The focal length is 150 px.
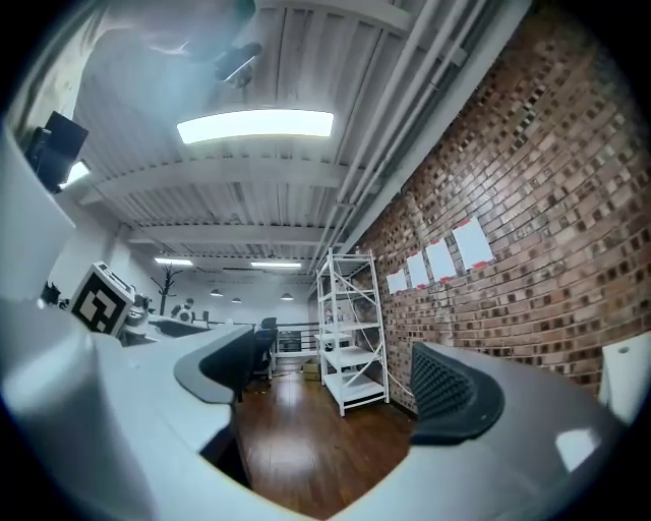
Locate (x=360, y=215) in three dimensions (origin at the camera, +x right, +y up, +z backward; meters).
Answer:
(0.584, 0.682, -2.499)

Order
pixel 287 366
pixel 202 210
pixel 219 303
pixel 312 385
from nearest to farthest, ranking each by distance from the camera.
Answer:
pixel 312 385 < pixel 202 210 < pixel 287 366 < pixel 219 303

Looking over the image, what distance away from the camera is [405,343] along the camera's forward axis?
1.300 metres

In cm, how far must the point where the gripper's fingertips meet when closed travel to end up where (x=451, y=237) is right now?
124.3

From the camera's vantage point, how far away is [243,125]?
0.797m

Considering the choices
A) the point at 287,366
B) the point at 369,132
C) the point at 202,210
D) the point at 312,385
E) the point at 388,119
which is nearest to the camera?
the point at 369,132

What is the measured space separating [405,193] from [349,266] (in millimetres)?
1206

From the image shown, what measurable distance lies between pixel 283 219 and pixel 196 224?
1929mm

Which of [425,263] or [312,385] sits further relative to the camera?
[312,385]

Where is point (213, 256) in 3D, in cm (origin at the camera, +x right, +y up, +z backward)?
(-349.1, -3.6, -414.4)

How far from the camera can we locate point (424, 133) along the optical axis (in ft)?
3.436

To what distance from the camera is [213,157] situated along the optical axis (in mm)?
1478

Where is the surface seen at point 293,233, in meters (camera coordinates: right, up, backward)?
(-0.660, 0.455, -3.078)

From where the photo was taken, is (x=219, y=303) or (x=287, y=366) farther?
(x=219, y=303)

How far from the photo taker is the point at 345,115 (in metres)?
1.236

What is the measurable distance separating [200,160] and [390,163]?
2.384 meters

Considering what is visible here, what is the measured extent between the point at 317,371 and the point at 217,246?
386.9cm

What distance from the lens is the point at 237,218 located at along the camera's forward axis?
2.705 meters

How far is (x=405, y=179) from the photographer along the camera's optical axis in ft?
4.571

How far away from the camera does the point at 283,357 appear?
12.253ft

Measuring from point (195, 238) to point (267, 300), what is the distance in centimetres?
290.4

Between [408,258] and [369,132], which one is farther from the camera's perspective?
[408,258]

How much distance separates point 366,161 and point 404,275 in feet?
4.814

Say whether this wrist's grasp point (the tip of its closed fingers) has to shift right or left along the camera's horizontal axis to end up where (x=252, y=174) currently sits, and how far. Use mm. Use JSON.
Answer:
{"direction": "left", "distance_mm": 826}

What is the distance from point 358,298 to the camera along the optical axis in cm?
242.7

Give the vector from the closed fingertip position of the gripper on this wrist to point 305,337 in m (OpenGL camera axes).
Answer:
(-0.643, -2.583, -4.494)

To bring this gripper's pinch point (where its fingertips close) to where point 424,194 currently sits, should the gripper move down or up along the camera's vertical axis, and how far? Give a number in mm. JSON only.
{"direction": "up", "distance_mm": 588}
